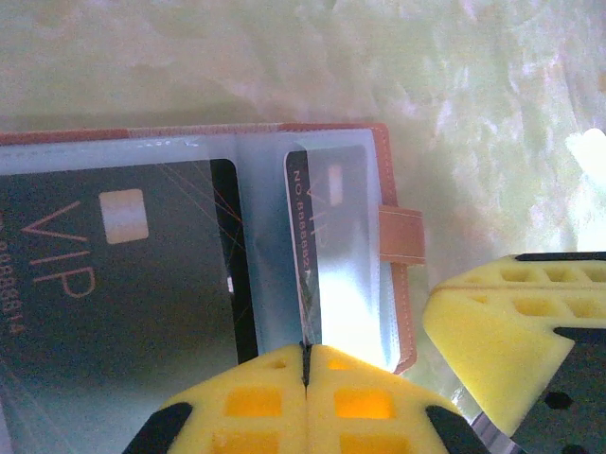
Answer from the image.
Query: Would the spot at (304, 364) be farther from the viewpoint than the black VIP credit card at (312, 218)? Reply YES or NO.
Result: NO
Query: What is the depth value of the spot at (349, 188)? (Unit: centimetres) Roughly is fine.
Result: roughly 12 cm
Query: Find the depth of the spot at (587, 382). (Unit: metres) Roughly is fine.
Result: roughly 0.09 m
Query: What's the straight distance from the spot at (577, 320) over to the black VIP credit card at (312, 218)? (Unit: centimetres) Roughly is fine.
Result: roughly 8 cm
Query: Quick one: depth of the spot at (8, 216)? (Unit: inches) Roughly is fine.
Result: roughly 3 in
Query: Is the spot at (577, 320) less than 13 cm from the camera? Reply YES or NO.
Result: YES
